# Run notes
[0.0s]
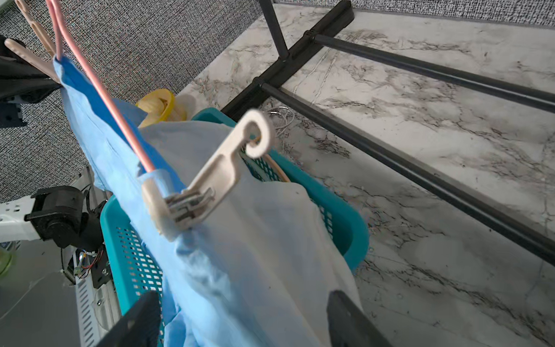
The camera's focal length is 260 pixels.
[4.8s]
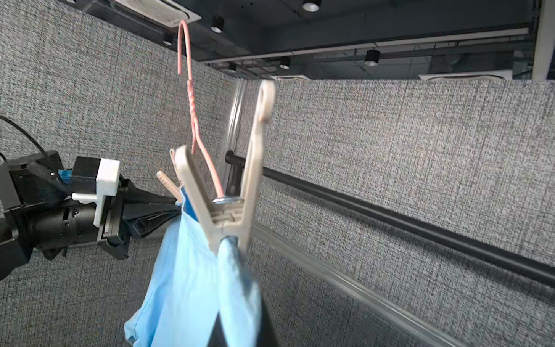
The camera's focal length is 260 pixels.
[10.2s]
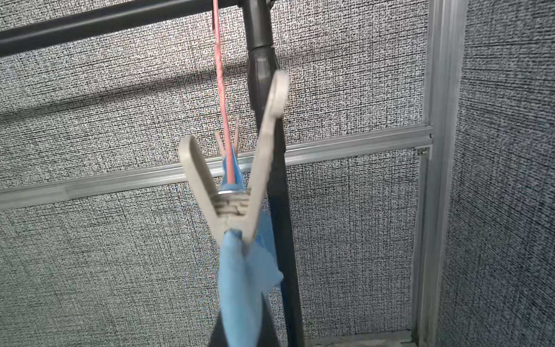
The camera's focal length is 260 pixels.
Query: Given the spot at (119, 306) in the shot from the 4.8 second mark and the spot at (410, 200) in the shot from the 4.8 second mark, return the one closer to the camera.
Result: the spot at (410, 200) in the shot from the 4.8 second mark
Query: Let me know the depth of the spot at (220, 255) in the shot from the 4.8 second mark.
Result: approx. 9.0 centimetres
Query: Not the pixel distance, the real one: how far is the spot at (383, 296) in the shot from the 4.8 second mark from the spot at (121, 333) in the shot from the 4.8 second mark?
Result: approx. 84.0 centimetres
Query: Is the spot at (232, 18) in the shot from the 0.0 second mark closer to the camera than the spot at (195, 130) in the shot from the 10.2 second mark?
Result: no
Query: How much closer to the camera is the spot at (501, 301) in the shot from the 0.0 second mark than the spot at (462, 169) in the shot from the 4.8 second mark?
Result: 25.5 centimetres
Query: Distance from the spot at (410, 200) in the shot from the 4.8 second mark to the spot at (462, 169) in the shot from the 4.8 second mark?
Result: approx. 10.8 centimetres
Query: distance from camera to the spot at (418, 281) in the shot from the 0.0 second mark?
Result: approx. 31.7 centimetres
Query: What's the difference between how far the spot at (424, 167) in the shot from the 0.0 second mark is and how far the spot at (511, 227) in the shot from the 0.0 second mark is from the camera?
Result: approx. 7.4 centimetres
